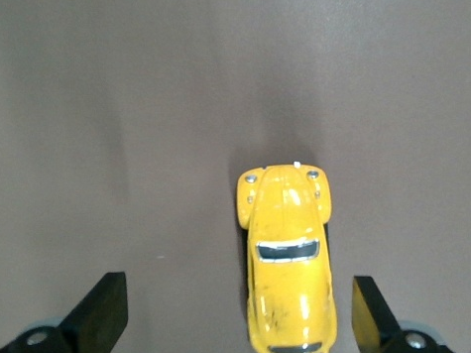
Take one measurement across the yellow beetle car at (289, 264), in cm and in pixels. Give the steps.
True size ~ 3.9 cm
Opposite edges: (248, 267), (329, 263)
Size in pixels = sqrt((329 - 248)**2 + (267 - 263)**2) = 81 px
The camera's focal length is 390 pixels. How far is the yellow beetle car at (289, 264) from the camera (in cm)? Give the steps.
Depth = focal length * true size / size in pixels = 390 * 3.9 / 81 = 18.8 cm
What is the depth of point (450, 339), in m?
0.212
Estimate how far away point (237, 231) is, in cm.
20.9
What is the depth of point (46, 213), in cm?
20.8
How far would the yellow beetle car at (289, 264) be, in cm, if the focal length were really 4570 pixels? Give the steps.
Depth = focal length * true size / size in pixels = 4570 * 3.9 / 81 = 220.0 cm
